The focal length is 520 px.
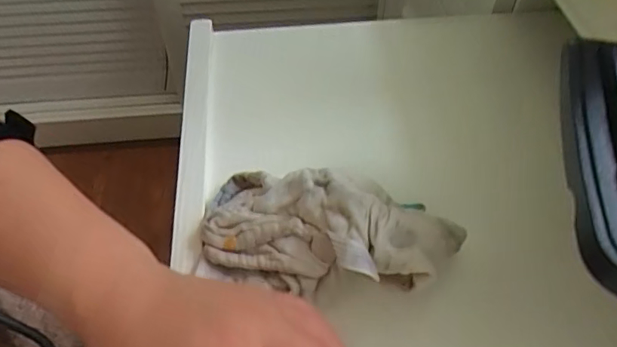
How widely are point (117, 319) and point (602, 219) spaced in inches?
8.25

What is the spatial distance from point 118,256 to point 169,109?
39.48 inches

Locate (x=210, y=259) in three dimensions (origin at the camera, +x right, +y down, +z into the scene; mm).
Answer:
(-60, 52, 317)

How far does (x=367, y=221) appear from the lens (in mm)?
302

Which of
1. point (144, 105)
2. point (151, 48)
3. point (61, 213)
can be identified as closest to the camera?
point (61, 213)

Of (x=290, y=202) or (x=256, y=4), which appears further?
(x=256, y=4)

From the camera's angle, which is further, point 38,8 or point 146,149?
point 146,149

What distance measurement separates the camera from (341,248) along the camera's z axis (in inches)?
10.92

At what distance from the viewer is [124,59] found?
1138mm

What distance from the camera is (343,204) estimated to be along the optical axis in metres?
0.29

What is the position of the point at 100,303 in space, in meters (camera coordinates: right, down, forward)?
(-0.097, 0.060, 0.242)

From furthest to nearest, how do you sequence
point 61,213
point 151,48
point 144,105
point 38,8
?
point 144,105
point 151,48
point 38,8
point 61,213

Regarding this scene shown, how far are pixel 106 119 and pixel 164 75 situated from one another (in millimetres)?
212

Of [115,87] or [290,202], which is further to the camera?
[115,87]

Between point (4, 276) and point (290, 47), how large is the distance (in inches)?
12.49

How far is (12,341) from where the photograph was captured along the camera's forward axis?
0.34 m

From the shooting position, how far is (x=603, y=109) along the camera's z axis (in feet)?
0.78

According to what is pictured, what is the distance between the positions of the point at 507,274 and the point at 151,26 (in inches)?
34.62

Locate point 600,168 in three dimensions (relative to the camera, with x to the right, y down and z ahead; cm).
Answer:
(12.3, -0.2, 22.0)

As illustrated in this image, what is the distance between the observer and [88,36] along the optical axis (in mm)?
1086

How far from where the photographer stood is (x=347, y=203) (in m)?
0.29

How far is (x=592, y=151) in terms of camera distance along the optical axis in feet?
0.75

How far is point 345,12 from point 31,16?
77.9 cm
